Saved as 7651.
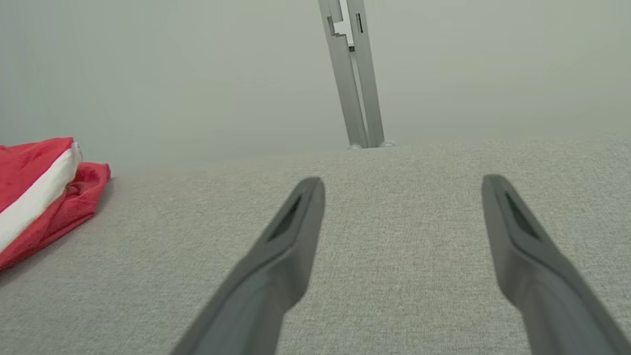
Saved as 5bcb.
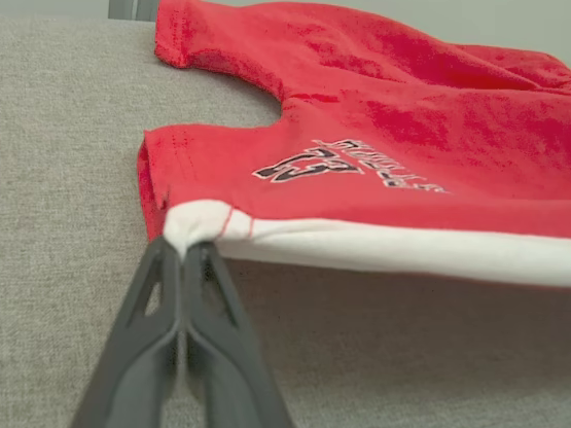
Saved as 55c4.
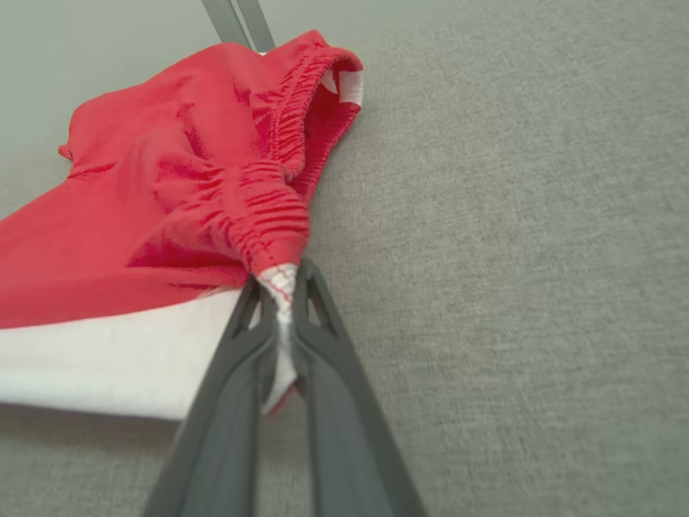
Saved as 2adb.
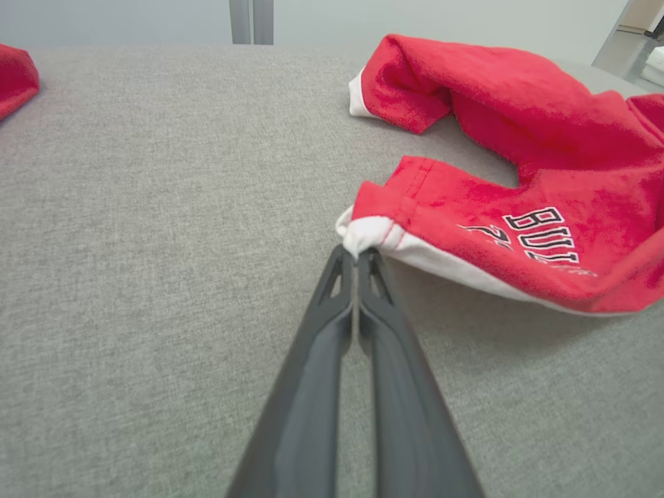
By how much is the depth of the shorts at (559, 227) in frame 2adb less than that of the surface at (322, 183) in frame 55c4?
4.8 cm
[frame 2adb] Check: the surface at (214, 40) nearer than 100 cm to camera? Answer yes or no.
Yes
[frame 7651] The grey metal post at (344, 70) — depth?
76.0 cm
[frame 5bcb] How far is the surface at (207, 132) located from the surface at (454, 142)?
13.1 cm
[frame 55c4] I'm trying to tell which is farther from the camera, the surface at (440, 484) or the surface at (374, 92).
The surface at (374, 92)
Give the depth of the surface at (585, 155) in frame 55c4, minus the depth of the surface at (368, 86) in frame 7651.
-58.1 cm
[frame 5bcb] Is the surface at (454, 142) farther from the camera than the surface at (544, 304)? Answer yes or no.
Yes
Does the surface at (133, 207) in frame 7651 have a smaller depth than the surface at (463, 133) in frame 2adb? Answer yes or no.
No
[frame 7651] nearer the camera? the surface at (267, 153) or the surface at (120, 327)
The surface at (120, 327)
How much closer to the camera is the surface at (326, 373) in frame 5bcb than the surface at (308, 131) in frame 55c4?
4.9 cm
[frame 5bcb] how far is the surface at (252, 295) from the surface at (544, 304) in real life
13.0 cm
